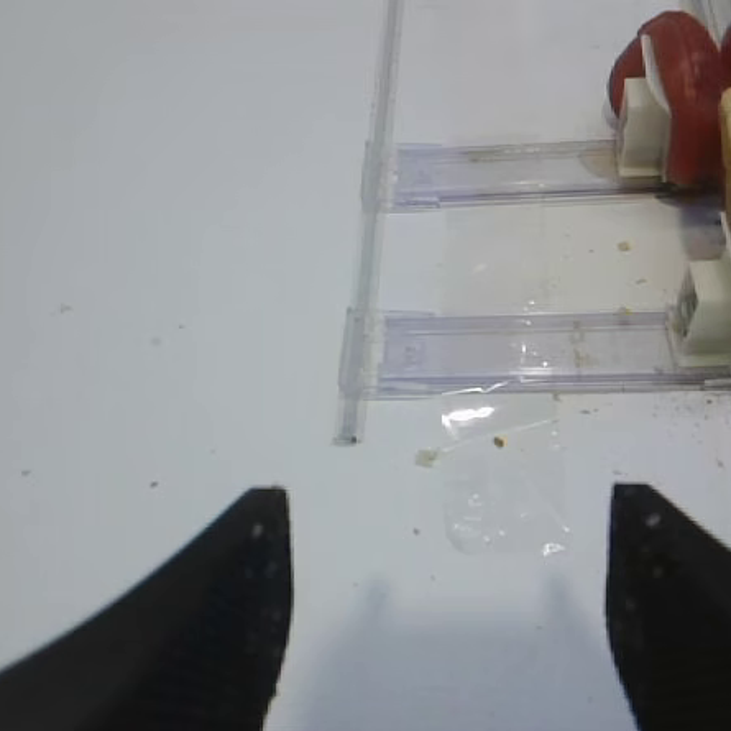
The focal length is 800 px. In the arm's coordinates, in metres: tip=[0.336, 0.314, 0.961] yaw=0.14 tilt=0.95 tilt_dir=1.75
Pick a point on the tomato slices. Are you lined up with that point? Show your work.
Tomato slices: at (705, 64)
Spot straight below the gripper: (471, 718)
Offset right in the picture: about 0.104 m
Offset up in the picture: about 0.238 m
Picture right, in the arm's axes = (cos(yaw), sin(yaw)) = (cos(0.14), sin(0.14)) = (0.990, 0.140)
Picture up, in the arm's axes = (-sin(yaw), cos(yaw)) = (-0.140, 0.990)
Move = offset right * picture right + offset up * picture up = 0.104 * (0.990, 0.140) + 0.238 * (-0.140, 0.990) = (0.070, 0.250) m
New position = tip + move = (0.336, 0.314) + (0.070, 0.250) = (0.406, 0.564) m
Length of the move = sqrt(0.070^2 + 0.250^2) = 0.260 m
Lined up (within 0.02 m)? 0.260 >= 0.02, so no
